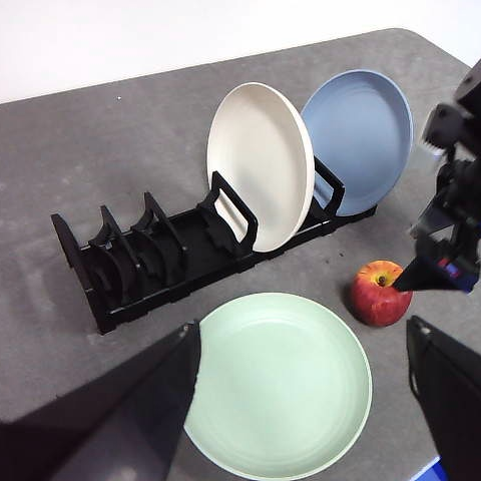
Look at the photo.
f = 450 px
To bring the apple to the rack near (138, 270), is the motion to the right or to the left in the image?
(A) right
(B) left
B
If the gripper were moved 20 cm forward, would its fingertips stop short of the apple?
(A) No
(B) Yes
B
